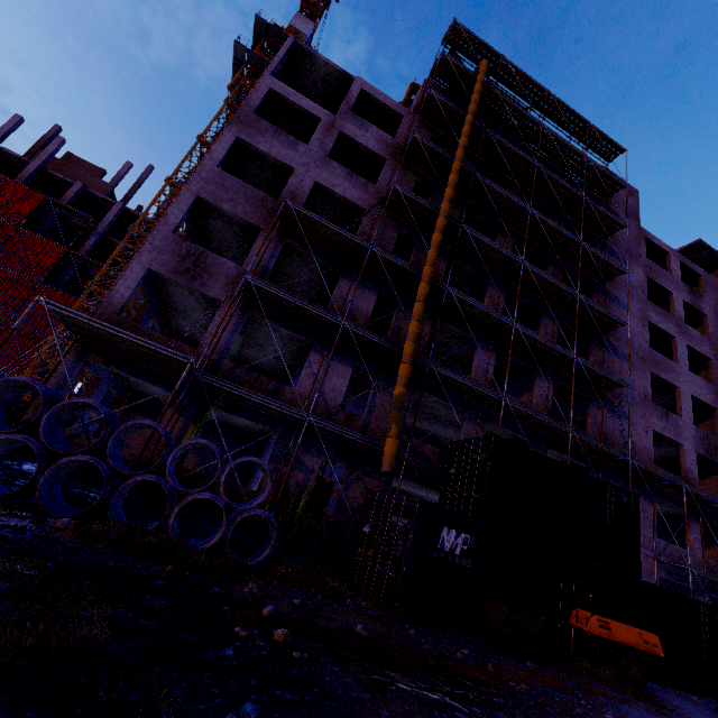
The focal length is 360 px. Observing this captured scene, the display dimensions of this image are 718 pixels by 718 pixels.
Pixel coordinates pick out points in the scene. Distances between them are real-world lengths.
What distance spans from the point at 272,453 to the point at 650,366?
81.5 ft

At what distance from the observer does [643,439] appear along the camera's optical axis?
70.0ft

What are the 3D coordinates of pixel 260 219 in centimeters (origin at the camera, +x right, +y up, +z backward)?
(-438, 623, -1602)

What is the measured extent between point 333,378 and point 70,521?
9.85 metres

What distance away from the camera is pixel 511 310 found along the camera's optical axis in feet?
75.3

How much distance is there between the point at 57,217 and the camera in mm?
35500

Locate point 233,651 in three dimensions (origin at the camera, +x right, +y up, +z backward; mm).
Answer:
(-1347, -3148, -3867)

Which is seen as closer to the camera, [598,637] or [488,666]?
[488,666]

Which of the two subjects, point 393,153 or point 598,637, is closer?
point 598,637

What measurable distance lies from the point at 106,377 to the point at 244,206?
950 cm

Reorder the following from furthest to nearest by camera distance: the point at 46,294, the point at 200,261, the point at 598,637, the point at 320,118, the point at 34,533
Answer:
the point at 46,294
the point at 320,118
the point at 200,261
the point at 598,637
the point at 34,533

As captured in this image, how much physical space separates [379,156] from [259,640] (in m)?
21.7

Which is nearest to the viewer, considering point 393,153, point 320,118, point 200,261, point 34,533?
point 34,533

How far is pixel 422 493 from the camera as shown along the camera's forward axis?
2128 cm

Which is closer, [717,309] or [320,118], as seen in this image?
[320,118]

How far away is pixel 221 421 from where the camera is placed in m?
19.2

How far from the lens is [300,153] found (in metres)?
17.9

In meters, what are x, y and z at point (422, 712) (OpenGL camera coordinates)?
(0.64, -3.59, -3.64)

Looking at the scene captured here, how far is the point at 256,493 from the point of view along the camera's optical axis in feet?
42.0

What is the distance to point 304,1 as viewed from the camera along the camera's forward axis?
37.4 metres

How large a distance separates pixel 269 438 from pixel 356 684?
53.7ft

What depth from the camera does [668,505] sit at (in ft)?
75.0

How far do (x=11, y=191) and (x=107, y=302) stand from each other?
32710mm
